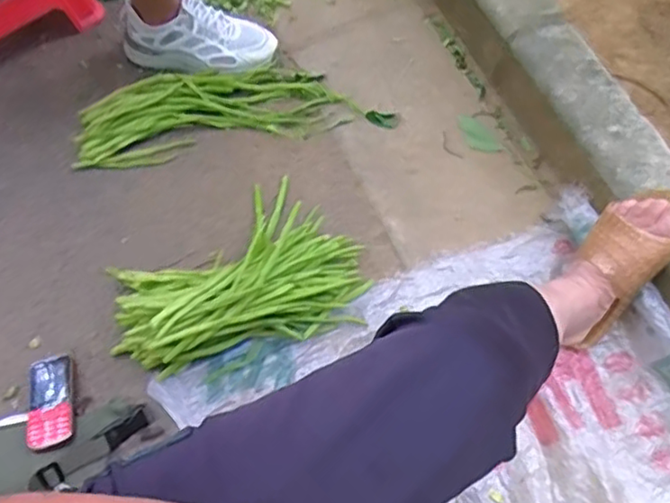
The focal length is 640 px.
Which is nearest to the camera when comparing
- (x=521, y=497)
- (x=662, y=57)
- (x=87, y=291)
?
(x=521, y=497)

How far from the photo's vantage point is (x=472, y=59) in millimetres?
961

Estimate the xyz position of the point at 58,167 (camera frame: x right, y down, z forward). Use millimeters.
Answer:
(-383, -117, 886)

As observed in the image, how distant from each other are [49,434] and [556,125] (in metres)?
0.734

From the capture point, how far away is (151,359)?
745mm

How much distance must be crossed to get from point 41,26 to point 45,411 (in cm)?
53.0

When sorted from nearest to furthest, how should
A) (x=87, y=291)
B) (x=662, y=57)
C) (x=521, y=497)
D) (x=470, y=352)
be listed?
1. (x=470, y=352)
2. (x=521, y=497)
3. (x=87, y=291)
4. (x=662, y=57)

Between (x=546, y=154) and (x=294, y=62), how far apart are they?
39.3cm

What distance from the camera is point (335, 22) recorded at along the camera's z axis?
1.008 m

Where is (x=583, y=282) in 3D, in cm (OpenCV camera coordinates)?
(28.2, 3.5, 72.6)

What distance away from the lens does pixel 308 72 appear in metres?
0.951

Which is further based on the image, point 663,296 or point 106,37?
point 106,37

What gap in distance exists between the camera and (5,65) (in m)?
0.903

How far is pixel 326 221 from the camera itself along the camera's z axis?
34.28 inches

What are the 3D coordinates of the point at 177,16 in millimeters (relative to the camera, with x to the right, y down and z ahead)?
(-215, -321, 876)

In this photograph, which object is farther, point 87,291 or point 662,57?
point 662,57

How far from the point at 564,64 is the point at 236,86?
450 millimetres

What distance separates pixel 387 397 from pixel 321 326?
42.1 centimetres

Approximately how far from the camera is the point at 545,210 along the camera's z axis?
0.879 metres

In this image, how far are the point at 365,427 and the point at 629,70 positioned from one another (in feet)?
2.532

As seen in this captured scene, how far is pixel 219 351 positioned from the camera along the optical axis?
78.9 cm

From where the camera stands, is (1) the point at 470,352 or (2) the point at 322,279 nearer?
(1) the point at 470,352

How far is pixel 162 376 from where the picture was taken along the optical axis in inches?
30.49
